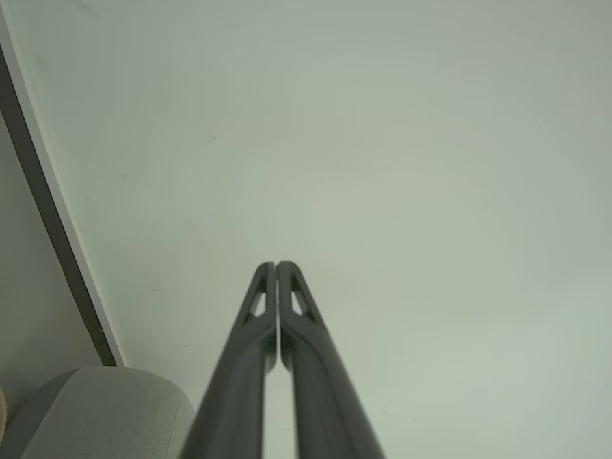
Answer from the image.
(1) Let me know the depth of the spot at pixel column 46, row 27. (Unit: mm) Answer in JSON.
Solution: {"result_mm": 488}
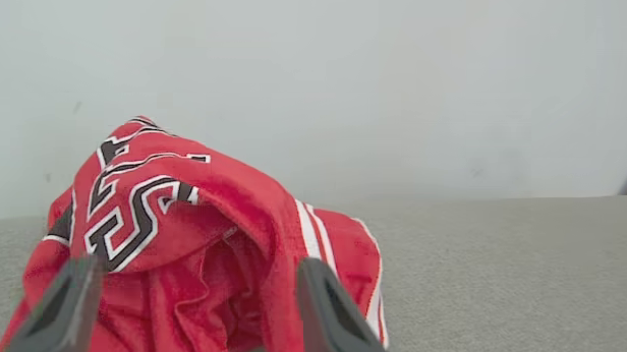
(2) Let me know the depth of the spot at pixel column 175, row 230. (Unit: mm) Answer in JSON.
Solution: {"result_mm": 204}
